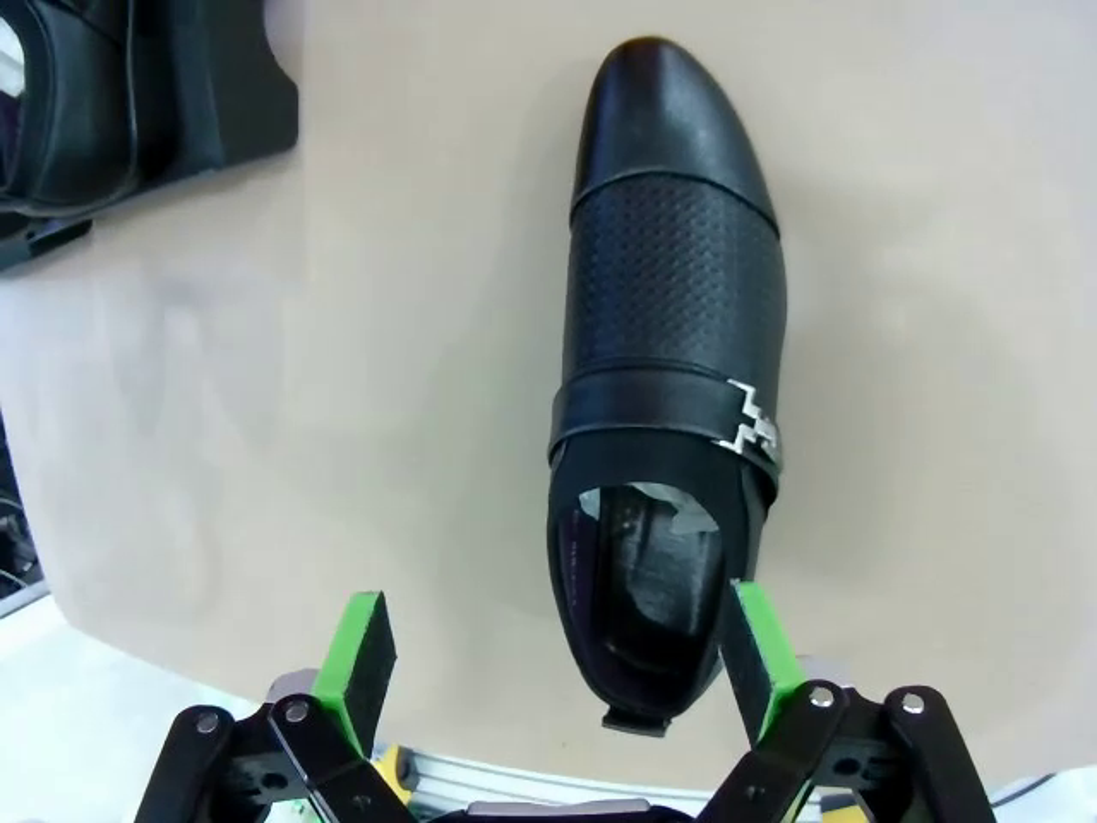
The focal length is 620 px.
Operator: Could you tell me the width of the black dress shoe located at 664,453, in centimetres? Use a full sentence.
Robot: The black dress shoe located at 664,453 measures 7.7 cm across.
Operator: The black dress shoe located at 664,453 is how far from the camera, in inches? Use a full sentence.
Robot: In this image, the depth of the black dress shoe located at 664,453 is roughly 7.5 in.
